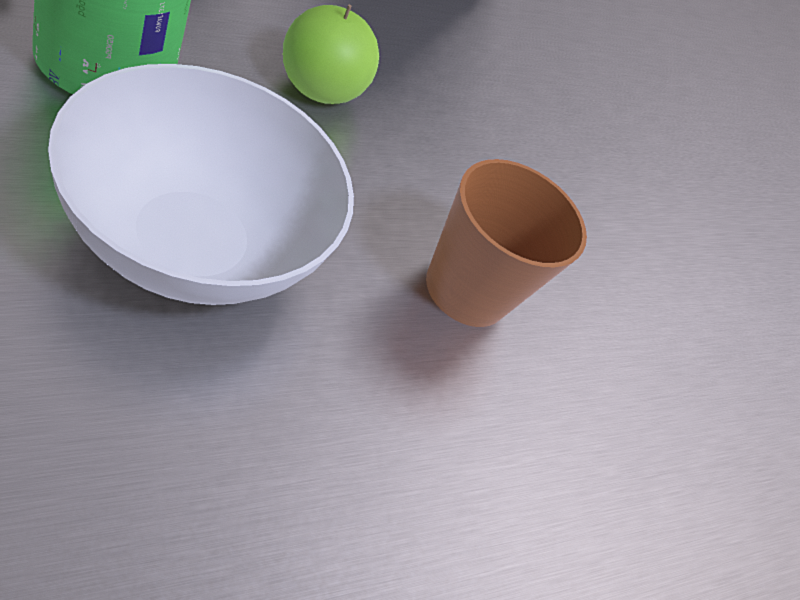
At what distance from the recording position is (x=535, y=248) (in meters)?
0.520

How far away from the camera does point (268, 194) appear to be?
0.497 m

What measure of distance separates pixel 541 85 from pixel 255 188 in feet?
1.104

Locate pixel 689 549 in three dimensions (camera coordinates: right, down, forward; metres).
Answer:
(0.171, 0.147, 0.475)

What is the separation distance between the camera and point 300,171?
0.491 m

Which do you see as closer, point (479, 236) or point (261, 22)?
point (479, 236)

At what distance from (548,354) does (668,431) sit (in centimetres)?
9.3

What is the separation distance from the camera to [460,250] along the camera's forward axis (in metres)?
0.471

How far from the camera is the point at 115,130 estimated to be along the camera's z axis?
0.459 metres

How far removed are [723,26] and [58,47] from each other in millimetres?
784

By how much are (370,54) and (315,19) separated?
1.72 inches

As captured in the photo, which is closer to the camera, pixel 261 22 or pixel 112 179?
pixel 112 179

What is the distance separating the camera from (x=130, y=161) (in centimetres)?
47.0

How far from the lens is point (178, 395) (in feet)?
1.345

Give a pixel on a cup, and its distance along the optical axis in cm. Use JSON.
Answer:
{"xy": [514, 222], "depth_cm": 52.4}

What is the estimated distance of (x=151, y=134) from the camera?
18.79 inches

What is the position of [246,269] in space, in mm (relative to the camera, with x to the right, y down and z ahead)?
(-89, -18, 467)

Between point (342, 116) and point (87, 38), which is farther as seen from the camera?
point (342, 116)
